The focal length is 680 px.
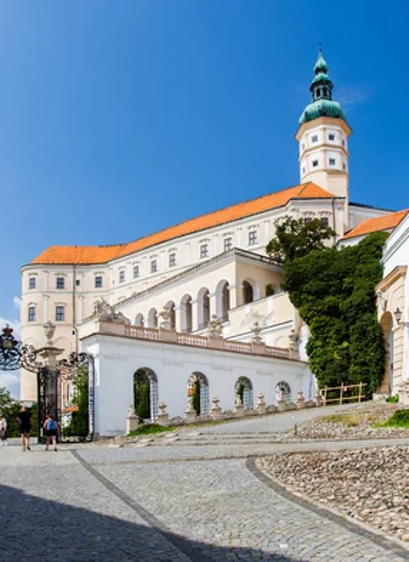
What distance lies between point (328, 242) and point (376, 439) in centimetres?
4989

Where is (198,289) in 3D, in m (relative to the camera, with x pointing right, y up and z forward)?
(-0.61, -0.84, 67.72)

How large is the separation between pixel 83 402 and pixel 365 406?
1672 cm

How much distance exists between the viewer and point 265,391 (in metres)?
40.6

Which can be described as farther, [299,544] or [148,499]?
[148,499]

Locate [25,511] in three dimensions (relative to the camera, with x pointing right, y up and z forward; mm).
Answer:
(-2270, -2919, 8917)

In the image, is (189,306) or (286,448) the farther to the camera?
(189,306)

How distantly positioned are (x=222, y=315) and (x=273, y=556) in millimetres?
57770

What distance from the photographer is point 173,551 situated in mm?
6512

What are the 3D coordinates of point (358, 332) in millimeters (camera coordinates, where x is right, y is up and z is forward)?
(10119, -3393, 44513)

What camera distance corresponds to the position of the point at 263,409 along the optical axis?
35732 millimetres

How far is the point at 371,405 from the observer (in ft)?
110

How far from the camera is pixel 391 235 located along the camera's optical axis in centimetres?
4467

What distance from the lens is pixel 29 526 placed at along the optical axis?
7835 mm

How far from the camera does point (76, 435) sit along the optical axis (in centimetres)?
3176

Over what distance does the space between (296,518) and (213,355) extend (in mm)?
28341

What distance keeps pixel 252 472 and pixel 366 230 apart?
51.8m

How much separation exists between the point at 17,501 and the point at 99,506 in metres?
1.42

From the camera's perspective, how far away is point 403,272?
128 feet

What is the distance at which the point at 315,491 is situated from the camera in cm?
931

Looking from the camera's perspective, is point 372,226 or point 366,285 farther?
point 372,226

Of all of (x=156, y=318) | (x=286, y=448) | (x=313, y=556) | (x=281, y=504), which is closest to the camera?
(x=313, y=556)

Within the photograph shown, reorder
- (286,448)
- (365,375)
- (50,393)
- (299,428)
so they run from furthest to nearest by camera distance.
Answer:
1. (365,375)
2. (50,393)
3. (299,428)
4. (286,448)
